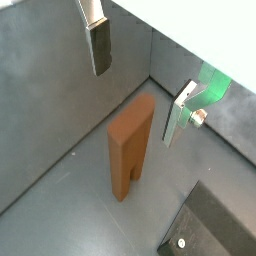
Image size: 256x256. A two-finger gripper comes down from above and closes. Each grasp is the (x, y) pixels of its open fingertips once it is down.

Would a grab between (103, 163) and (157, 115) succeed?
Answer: Yes

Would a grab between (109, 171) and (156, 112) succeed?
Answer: Yes

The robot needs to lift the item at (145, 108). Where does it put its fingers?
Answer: [[117, 113], [150, 161]]

